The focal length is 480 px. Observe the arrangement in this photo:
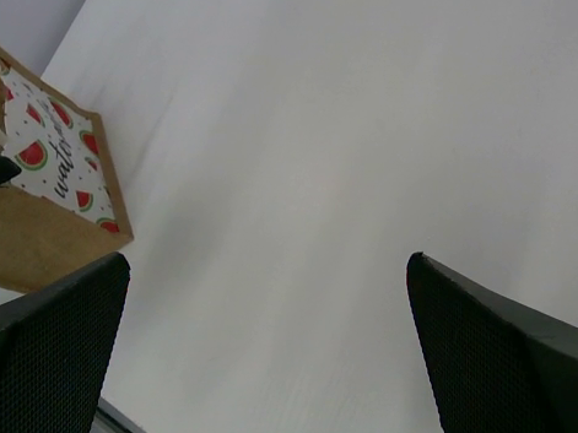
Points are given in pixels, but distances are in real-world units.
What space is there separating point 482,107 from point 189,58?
0.362m

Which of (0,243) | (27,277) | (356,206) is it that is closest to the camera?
(356,206)

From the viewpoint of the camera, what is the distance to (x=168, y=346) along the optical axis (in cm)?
45.0

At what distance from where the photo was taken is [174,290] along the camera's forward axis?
1.545ft

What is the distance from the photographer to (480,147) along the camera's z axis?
15.21 inches

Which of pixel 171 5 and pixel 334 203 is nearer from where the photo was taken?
pixel 334 203

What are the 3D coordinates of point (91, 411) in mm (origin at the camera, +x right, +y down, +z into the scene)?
(-51, 50, 121)

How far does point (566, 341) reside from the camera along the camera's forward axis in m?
0.082

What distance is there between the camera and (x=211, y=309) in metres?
0.443

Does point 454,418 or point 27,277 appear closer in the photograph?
point 454,418

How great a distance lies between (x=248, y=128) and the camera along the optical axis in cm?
50.6

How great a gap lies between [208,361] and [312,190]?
7.05 inches

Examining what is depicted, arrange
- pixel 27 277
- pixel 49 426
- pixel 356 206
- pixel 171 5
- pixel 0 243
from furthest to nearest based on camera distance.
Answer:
pixel 171 5 → pixel 27 277 → pixel 0 243 → pixel 356 206 → pixel 49 426

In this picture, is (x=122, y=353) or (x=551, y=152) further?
(x=122, y=353)

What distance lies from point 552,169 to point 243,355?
0.284m

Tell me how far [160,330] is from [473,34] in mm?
398

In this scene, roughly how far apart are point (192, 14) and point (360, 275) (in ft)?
1.431

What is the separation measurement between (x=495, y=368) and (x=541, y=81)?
0.360 meters

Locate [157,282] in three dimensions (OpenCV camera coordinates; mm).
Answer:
(-134, 67, 484)

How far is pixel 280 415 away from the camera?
0.380 m

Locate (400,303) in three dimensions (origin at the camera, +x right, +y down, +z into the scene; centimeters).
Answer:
(8.5, 6.6, 37.0)

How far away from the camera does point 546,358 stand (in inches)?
2.94

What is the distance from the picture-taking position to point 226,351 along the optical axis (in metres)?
0.421
